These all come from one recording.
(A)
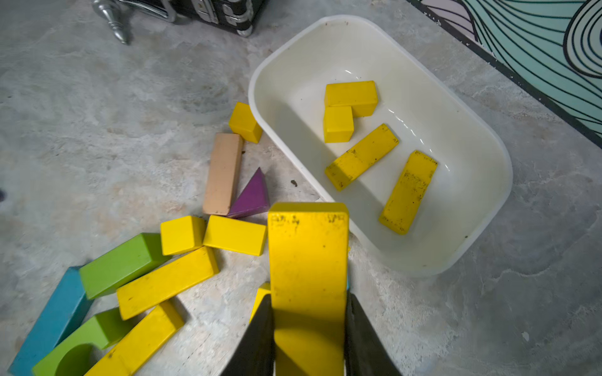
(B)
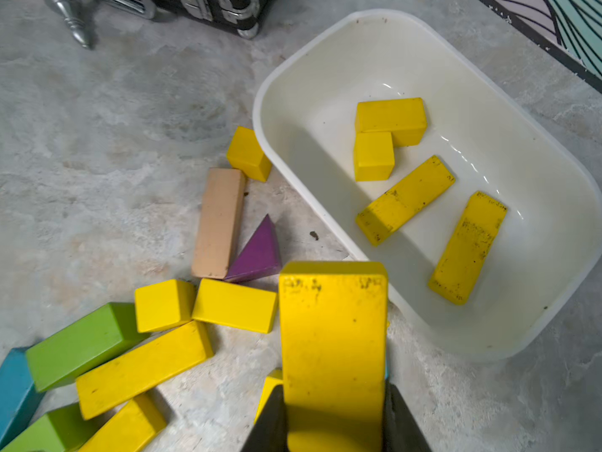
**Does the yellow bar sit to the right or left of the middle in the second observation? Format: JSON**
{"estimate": "right"}

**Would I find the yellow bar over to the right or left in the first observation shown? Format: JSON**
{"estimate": "right"}

